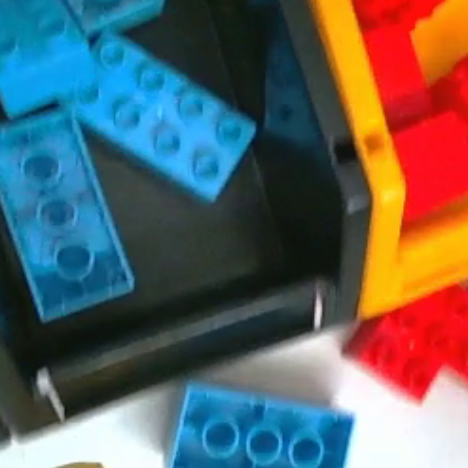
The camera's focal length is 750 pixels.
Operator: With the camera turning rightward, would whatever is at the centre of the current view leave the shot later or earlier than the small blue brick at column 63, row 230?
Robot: later
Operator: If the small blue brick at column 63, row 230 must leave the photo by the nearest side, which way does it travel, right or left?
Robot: left
